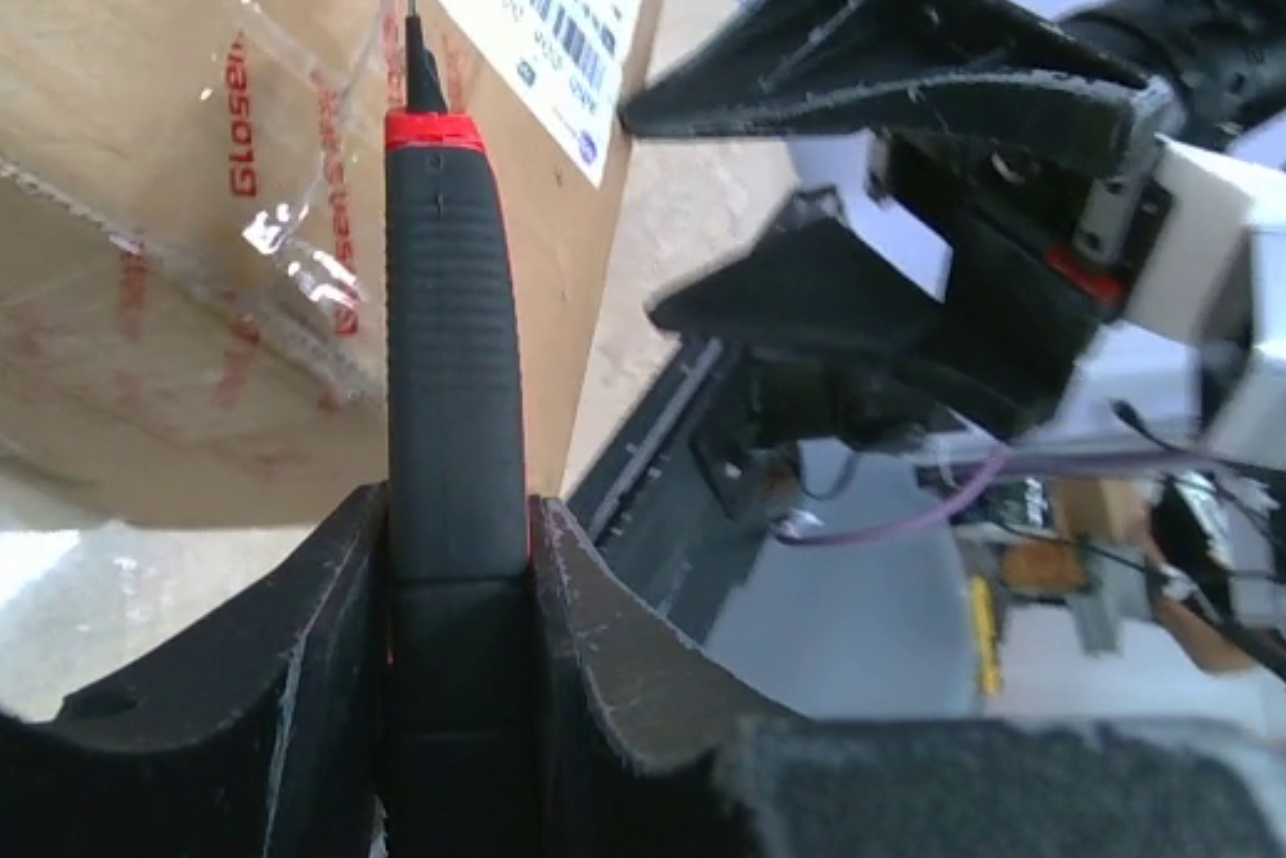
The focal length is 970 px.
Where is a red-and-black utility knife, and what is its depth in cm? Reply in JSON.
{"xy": [461, 695], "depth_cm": 10.3}
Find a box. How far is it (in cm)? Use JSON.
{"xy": [53, 65], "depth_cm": 14.2}
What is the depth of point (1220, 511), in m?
0.877
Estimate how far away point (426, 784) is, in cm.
10.1
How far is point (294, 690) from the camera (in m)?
0.077
